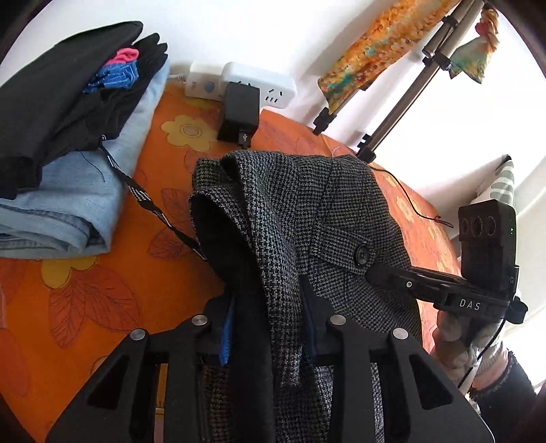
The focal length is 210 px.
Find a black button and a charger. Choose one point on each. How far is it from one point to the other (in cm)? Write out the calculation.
Black button: pixel (361, 253), depth ≈ 13.5 cm
Charger: pixel (239, 116), depth ≈ 17.6 cm
Offset in the image plane ≈ 15.3 cm
Depth offset = 17.6 − 13.5 = 4.1 cm
Distance = √(offset in the image plane² + depth offset²) = √(15.3² + 4.1²) = 15.8 cm
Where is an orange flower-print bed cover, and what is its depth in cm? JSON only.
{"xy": [150, 273], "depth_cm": 11.3}
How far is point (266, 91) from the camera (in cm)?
21.2
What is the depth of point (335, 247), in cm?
12.6
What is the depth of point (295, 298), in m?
0.088
